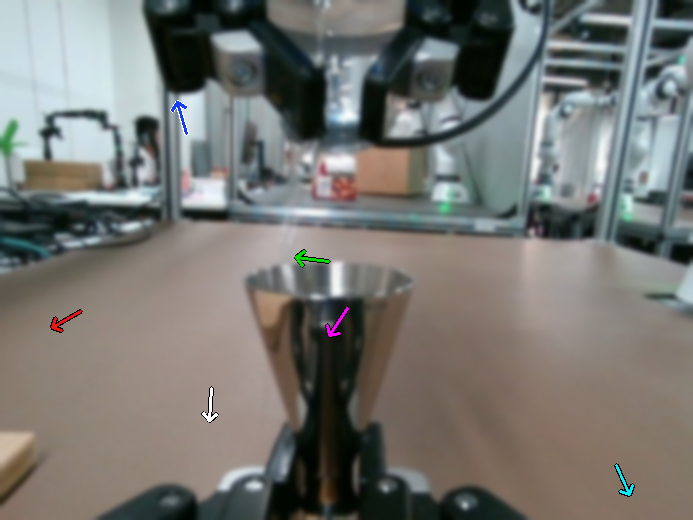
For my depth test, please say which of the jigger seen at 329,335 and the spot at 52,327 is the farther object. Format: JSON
{"value": "spot at 52,327"}
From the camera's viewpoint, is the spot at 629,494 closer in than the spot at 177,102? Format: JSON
{"value": true}
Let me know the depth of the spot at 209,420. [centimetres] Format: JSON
{"value_cm": 30.3}
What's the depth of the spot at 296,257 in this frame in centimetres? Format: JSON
{"value_cm": 85.1}
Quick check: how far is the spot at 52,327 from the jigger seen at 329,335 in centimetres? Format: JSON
{"value_cm": 44.8}
